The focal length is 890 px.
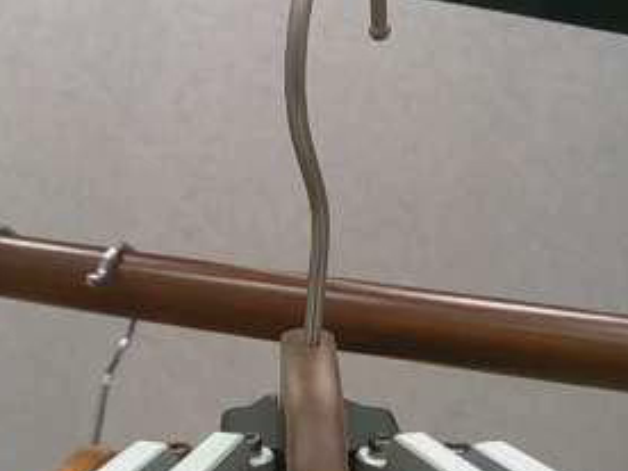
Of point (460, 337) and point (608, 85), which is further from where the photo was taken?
point (608, 85)

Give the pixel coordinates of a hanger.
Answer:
[299,101]

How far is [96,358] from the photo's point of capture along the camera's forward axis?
1793mm

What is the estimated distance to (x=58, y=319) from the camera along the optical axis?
1.79 m

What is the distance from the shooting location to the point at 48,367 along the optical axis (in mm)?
1793

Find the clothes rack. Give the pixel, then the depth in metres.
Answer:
[499,328], 0.293 metres

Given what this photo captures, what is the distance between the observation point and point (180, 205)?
1861 millimetres

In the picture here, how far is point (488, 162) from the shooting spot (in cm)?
196.4

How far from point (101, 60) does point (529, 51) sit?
3.092 feet

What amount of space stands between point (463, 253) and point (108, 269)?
166.9 cm

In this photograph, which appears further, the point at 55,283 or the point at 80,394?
the point at 80,394

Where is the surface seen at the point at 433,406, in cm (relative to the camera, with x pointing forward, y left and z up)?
(184.0, -24.1, -34.7)

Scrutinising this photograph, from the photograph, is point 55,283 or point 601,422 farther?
point 601,422

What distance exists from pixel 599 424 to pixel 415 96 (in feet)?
2.63

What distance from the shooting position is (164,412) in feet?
5.86

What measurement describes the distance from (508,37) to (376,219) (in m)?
0.51

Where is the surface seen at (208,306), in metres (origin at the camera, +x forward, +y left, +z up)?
(0.307, 0.037, -0.024)

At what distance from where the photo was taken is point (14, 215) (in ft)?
5.81

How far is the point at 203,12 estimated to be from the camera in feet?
6.27
